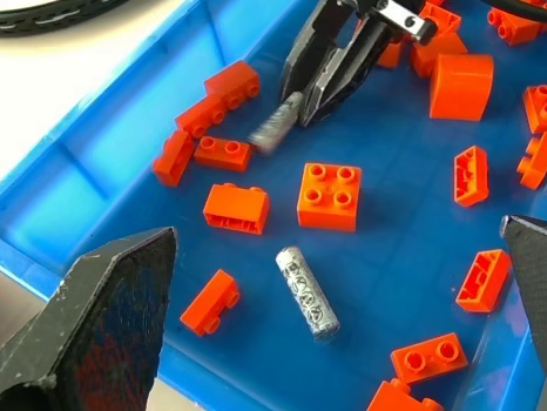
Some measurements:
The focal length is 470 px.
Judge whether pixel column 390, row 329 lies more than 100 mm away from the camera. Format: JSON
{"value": true}
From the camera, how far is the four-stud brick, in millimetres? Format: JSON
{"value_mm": 234}
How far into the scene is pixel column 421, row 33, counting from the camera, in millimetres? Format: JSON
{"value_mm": 219}
